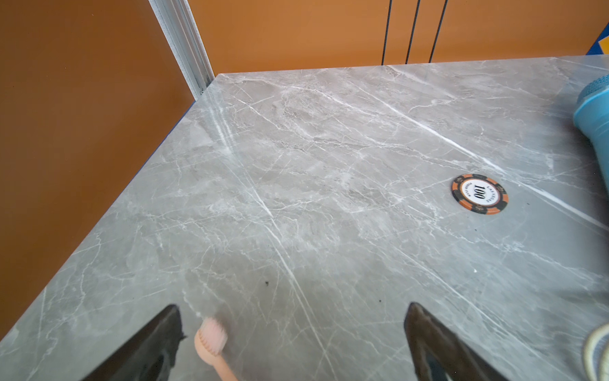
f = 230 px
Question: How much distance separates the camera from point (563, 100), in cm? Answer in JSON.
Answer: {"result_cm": 26.9}

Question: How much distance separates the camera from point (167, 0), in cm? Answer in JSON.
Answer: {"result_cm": 34.5}

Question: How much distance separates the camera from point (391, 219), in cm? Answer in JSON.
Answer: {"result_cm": 20.0}

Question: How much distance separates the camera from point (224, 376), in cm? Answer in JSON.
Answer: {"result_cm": 14.5}

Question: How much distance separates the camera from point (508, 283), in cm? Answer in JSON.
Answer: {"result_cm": 16.2}

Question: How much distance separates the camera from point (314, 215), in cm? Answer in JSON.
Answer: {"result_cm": 21.0}

